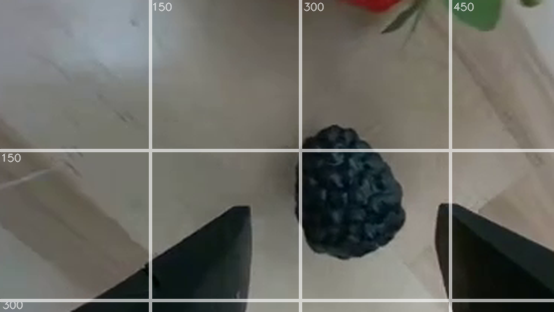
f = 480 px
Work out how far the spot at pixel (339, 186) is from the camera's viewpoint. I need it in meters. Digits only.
0.097

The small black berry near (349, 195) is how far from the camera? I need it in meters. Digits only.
0.096

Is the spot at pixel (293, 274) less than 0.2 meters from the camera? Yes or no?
yes

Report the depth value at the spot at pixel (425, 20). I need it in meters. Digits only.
0.104

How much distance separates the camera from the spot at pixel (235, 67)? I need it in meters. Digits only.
0.105

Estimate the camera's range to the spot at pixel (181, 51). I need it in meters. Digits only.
0.103

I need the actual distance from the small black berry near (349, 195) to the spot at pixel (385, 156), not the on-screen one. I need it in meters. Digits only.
0.022

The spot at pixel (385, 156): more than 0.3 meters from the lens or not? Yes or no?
no

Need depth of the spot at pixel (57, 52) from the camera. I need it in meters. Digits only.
0.101

